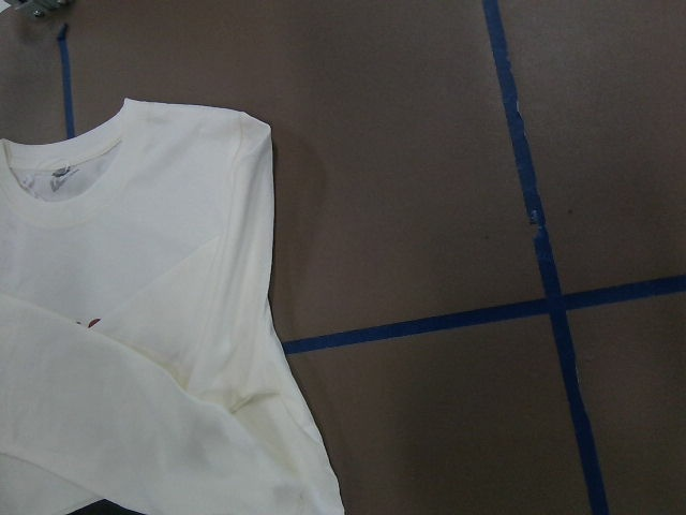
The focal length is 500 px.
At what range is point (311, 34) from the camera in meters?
0.40

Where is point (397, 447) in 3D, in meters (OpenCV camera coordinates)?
(0.037, 0.135, 0.347)

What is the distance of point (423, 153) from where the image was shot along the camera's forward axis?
0.36m

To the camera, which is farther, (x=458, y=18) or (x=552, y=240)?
(x=458, y=18)

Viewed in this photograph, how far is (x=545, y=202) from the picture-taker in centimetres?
32.9

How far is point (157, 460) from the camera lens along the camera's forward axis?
0.41 meters

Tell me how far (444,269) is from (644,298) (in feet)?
0.41

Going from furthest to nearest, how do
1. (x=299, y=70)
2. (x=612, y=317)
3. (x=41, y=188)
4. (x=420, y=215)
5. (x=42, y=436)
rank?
1. (x=41, y=188)
2. (x=42, y=436)
3. (x=299, y=70)
4. (x=420, y=215)
5. (x=612, y=317)

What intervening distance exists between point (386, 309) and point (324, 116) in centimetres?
16.0

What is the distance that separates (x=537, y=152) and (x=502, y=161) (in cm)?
2.3

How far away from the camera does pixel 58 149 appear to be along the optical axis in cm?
48.9

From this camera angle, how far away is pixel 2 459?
474mm

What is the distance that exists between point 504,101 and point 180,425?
352mm

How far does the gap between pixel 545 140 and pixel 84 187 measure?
1.339 feet

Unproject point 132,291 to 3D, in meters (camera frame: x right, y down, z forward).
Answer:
(-0.189, 0.032, 0.441)

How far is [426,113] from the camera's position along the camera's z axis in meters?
0.36

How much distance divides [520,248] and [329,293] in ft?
0.46

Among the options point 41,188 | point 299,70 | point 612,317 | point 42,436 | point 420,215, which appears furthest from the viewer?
point 41,188

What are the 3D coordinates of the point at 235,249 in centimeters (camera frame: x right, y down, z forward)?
(-9.0, -0.5, 40.8)

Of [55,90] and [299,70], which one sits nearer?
[299,70]

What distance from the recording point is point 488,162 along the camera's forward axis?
345mm

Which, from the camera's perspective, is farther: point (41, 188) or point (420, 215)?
point (41, 188)

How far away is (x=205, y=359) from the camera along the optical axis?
0.41m
